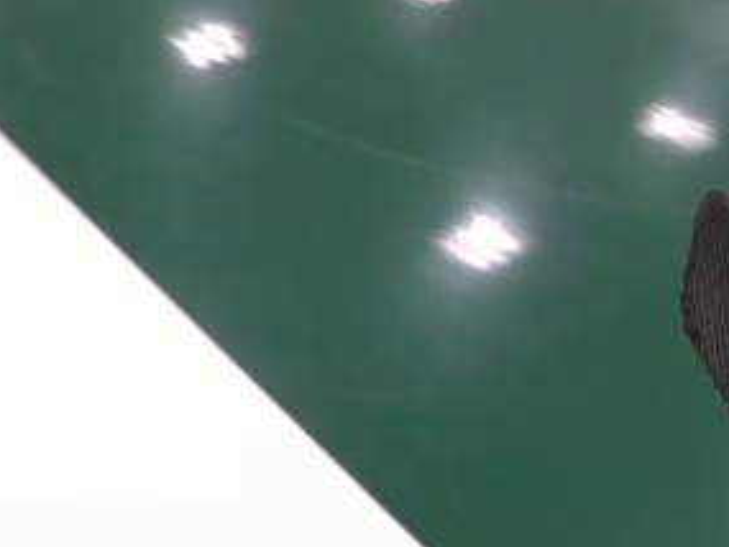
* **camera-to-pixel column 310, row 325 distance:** 1.83 meters
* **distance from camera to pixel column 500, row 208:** 2.09 meters
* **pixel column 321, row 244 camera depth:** 1.97 meters
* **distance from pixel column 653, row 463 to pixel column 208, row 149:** 0.97 meters
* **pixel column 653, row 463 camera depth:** 1.72 meters
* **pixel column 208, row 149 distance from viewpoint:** 2.11 meters
